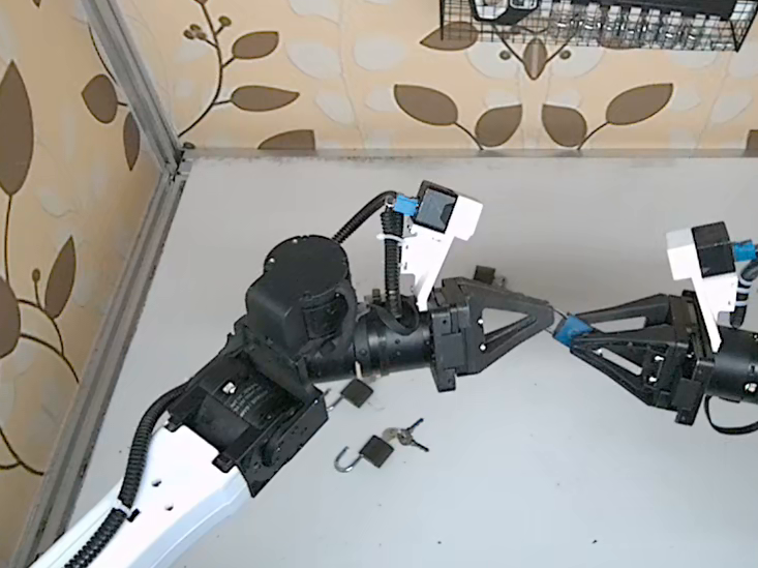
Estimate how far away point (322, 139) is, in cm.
125.0
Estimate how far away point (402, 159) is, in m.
1.23
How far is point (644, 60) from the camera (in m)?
1.13
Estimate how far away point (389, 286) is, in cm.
53.9
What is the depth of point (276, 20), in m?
1.08
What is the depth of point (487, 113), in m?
1.21
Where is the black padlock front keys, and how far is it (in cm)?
(377, 450), 91.5 cm
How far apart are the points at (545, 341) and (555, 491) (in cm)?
36.6
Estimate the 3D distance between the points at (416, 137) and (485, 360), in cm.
71.3
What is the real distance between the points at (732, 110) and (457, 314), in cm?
81.6
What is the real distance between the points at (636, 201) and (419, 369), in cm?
71.9
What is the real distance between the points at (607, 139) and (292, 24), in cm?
52.1
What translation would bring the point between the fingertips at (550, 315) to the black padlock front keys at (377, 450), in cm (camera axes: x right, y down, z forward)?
-18.2, 19.7, 30.9
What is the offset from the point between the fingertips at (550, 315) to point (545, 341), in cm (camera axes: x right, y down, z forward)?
-0.4, 2.1, 0.0
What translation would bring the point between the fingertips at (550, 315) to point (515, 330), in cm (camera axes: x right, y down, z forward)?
-2.8, 1.2, -0.1
